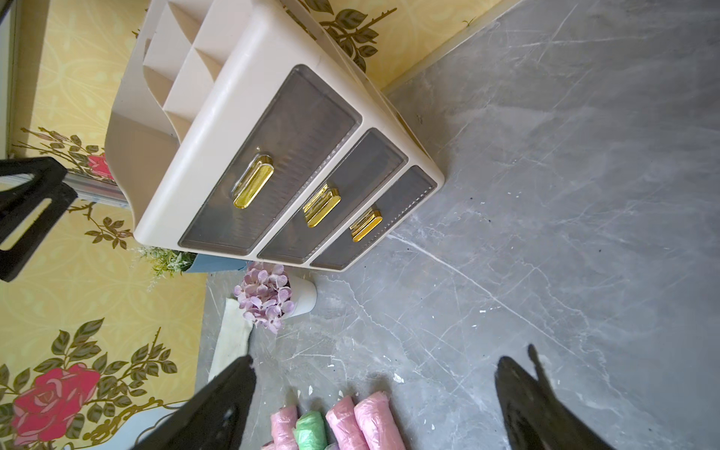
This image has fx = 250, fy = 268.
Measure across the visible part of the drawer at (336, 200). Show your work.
True span ≈ 17.6 cm
Opposite edges: (281, 260), (390, 142)
Span in pixels = sqrt((390 - 281)^2 + (260 - 142)^2) = 161 px
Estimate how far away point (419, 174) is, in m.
0.284
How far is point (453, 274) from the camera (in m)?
0.301
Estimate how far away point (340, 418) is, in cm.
31.7
